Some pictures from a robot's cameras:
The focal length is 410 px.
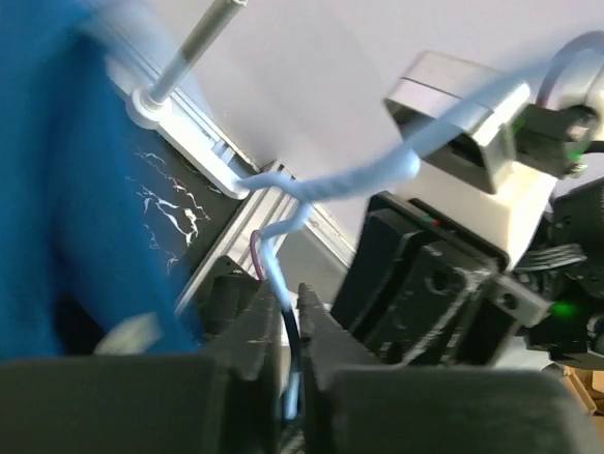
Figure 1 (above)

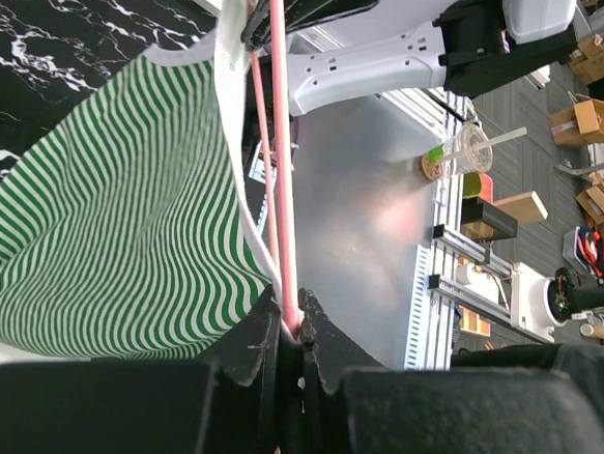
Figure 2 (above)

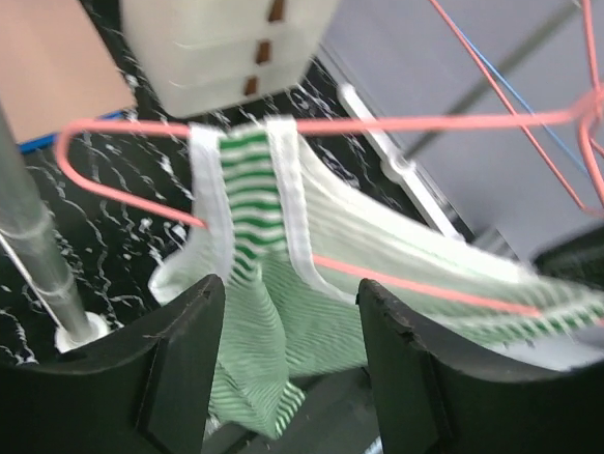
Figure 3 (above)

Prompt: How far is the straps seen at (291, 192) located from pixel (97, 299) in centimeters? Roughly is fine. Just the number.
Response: 43

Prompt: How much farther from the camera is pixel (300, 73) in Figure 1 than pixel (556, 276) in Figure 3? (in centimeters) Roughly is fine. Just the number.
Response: 34

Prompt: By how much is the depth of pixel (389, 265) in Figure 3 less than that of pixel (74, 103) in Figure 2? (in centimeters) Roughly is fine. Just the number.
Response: 27

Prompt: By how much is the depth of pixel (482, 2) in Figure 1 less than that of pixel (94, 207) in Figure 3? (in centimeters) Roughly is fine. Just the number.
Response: 12

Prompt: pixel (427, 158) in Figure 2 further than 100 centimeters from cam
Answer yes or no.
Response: No

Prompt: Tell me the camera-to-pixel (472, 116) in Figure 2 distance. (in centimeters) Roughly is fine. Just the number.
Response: 104

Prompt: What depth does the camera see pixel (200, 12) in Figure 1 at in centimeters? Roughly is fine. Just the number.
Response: 56

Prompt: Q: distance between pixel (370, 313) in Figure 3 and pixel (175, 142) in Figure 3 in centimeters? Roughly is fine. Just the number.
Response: 58

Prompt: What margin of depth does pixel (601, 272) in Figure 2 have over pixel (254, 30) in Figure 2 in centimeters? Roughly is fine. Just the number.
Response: 278

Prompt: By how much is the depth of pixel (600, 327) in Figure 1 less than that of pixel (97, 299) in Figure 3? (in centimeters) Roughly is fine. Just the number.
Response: 29

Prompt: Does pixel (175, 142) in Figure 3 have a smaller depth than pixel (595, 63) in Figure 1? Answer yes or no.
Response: No

